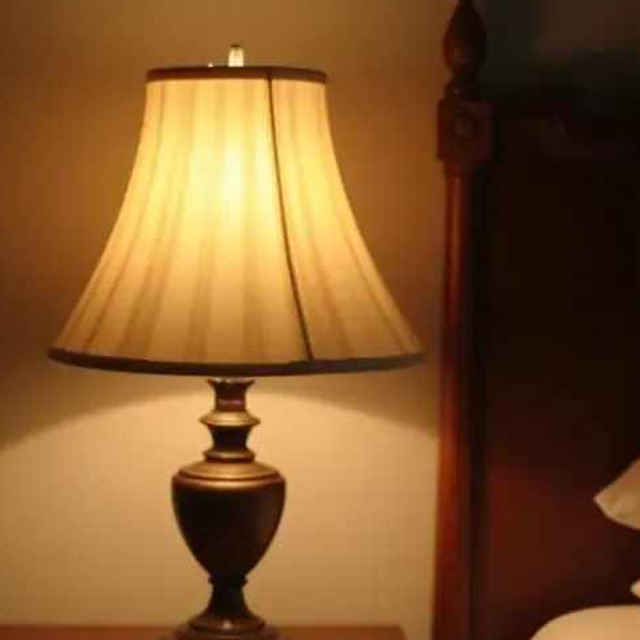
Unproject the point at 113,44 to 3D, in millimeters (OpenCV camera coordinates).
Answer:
(-212, -281, 1633)

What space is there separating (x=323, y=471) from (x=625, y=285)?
37 centimetres

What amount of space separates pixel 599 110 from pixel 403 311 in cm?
30

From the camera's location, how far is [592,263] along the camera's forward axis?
5.26ft

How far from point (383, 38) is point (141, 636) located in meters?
0.67

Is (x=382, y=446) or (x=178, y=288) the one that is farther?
(x=382, y=446)

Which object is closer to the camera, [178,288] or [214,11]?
[178,288]

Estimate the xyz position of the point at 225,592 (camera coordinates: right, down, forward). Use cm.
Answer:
(-9, 25, 144)

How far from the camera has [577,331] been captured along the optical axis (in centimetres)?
161

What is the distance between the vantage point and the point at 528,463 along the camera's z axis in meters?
1.62

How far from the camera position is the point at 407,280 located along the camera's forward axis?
165 centimetres

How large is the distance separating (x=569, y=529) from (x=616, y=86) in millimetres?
469

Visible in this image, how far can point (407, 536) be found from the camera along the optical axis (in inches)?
65.7

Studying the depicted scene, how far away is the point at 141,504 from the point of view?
1668 mm

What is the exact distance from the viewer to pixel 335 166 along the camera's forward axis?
4.62 ft

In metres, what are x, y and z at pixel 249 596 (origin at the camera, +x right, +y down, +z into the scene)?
(-0.08, 0.30, 1.68)

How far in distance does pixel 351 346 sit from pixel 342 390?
1.19ft

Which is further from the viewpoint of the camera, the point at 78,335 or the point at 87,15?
the point at 87,15

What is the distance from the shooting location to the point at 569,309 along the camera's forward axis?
5.27 ft

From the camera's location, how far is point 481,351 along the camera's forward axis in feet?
5.30

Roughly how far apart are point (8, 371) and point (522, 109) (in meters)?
0.60
